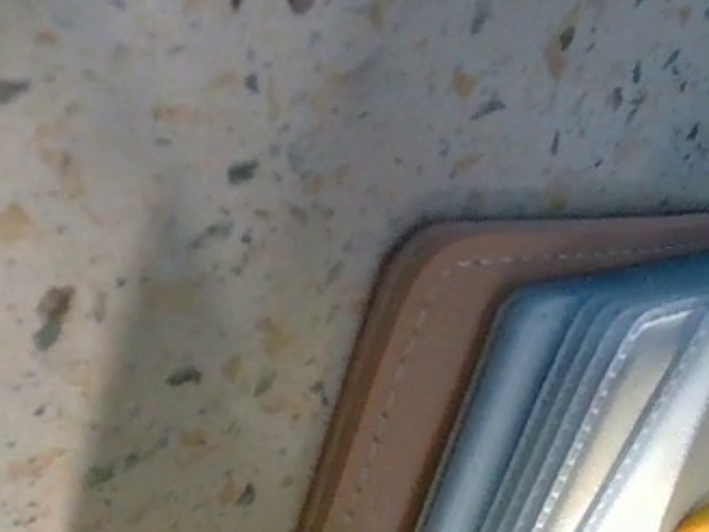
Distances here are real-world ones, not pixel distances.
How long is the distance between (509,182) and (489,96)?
0.010 meters

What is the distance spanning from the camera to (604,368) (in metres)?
0.089

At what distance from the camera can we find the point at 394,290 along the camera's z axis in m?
0.071

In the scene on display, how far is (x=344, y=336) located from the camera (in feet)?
0.235

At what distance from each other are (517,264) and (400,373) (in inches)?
0.59

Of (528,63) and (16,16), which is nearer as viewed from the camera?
(16,16)

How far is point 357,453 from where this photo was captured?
77 mm

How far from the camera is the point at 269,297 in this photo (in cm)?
6.3

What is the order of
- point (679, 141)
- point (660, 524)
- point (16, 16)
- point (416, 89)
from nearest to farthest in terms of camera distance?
point (16, 16)
point (416, 89)
point (679, 141)
point (660, 524)

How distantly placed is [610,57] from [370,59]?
0.100ft

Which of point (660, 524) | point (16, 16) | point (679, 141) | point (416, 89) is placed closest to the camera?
point (16, 16)

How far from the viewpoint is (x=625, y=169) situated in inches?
3.60

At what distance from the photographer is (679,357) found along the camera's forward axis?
0.103 metres

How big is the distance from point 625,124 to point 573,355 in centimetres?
2.4

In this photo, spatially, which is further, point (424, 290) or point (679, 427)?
point (679, 427)

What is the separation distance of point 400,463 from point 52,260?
1.75 inches

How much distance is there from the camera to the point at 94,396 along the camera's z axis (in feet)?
0.183

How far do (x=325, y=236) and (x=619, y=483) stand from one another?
0.067 meters

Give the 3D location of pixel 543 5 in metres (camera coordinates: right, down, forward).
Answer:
(0.015, -0.020, 0.069)

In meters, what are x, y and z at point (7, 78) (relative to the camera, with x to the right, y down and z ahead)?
(-0.017, -0.009, 0.043)

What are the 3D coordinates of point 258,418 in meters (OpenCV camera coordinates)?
(-0.008, 0.013, 0.069)

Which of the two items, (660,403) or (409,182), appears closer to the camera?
(409,182)

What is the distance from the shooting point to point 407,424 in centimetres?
7.9
